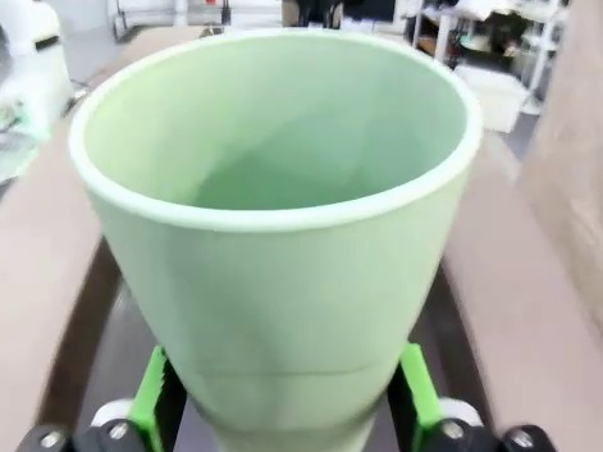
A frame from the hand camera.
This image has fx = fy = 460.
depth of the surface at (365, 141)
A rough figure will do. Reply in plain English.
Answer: Somewhere near 12 centimetres.
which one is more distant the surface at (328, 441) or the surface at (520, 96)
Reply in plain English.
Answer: the surface at (520, 96)
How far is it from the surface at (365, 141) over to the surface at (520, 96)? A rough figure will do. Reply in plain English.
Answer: Close to 280 centimetres.
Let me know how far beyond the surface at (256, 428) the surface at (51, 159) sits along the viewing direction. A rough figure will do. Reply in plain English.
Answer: Something like 39 centimetres.
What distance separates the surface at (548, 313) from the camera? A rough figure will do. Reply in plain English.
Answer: It's about 37 centimetres away.
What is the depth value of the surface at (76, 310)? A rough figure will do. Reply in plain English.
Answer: It's 30 centimetres away.
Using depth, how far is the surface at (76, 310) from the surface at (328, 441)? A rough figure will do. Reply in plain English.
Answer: The distance is about 25 centimetres.
